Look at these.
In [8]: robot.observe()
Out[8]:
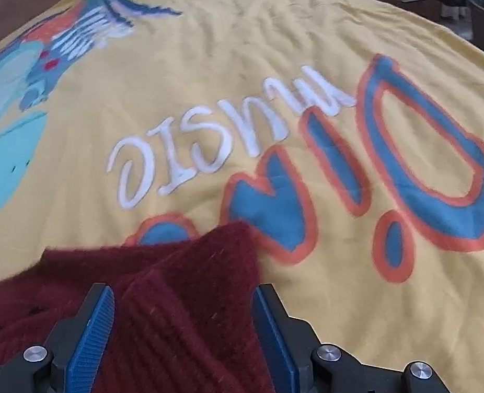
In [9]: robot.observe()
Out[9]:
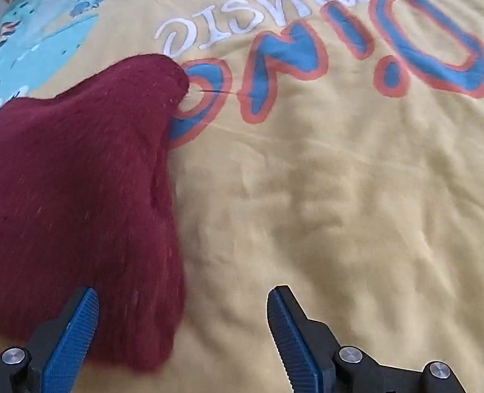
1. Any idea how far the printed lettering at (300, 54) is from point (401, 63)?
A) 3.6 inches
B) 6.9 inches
A)
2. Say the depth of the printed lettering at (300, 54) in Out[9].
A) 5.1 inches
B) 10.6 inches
B)
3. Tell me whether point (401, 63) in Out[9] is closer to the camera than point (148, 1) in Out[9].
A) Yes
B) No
A)
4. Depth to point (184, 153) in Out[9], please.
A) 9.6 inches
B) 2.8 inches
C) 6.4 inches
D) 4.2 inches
A)
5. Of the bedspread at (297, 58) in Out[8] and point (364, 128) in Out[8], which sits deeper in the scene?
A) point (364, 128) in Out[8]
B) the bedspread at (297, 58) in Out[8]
B)
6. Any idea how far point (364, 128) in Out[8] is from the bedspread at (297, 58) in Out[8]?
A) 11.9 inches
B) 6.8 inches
B)
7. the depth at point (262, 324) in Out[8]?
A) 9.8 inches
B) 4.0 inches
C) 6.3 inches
B)
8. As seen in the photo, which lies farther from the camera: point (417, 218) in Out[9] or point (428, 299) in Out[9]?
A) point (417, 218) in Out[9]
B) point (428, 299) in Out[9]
A)
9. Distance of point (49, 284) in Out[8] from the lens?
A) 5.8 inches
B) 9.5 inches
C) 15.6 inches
B)
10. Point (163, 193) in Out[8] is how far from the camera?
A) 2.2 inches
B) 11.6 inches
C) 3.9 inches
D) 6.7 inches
B)
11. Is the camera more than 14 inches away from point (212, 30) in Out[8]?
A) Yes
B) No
A)
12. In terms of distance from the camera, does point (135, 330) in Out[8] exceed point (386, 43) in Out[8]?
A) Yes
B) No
B)
